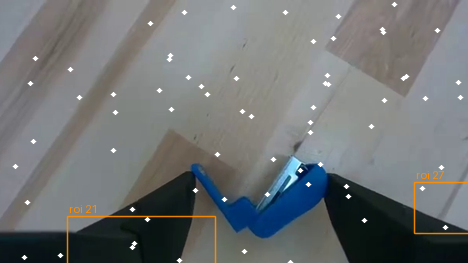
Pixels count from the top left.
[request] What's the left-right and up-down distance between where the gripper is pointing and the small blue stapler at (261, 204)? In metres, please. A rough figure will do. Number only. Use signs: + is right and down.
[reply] +0.00, +0.01
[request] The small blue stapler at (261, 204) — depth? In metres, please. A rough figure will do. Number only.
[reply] 0.11
